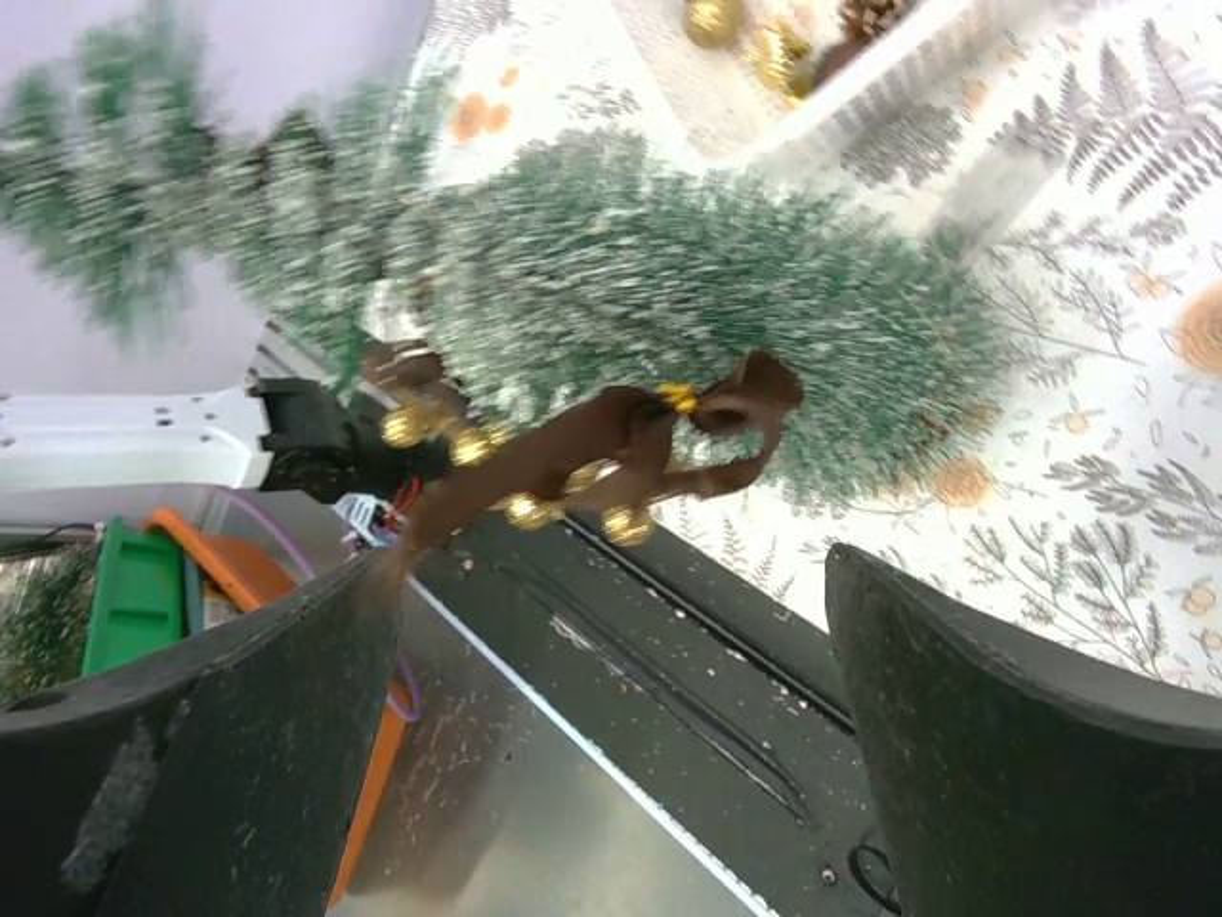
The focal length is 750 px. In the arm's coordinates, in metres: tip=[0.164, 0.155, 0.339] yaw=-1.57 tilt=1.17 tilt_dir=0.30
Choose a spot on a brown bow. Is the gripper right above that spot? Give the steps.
Brown bow: at (625, 425)
Where the gripper would land: (957, 594)
Gap right in the image ≈ -0.014 m
Gap up in the image ≈ 0.036 m
Image right, in the arm's axes = (cos(yaw), sin(yaw)) = (cos(-1.57), sin(-1.57)) = (0.001, -1.000)
Image up, in the arm's axes = (-sin(yaw), cos(yaw)) = (1.000, 0.001)
Move = gap right * image right + gap up * image up = -0.014 * (0.001, -1.000) + 0.036 * (1.000, 0.001) = (0.036, 0.014) m
Target = tip + move = (0.164, 0.155) + (0.036, 0.014) = (0.200, 0.169) m
Distance to move = sqrt(0.036^2 + 0.014^2) = 0.039 m
Lined up (within 0.02 m)? 0.039 >= 0.02, so no
